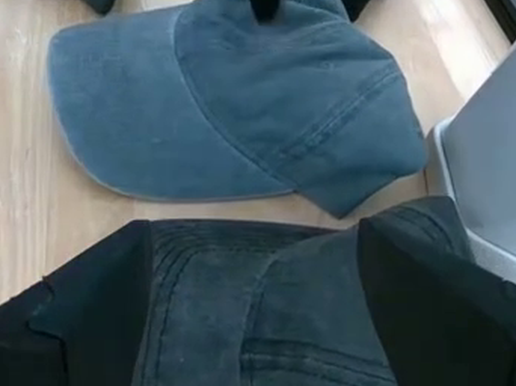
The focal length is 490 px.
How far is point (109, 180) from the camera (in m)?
0.272
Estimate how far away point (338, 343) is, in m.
0.185
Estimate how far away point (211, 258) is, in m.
0.221
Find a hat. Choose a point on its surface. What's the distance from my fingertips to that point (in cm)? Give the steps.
Where the fingertips would meet: at (252, 238), depth ≈ 10.9 cm
Hat: at (221, 107), depth ≈ 25.2 cm
Forward = object depth − fingertip depth = 25.2 − 10.9 = 14.3 cm
Right of the fingertips ≈ -0.3 cm
Down from the fingertips ≈ -4.3 cm
Straight-line distance = √(forward² + right² + down²) = √(14.3² + (-0.3)² + (-4.3)²) = 14.9 cm
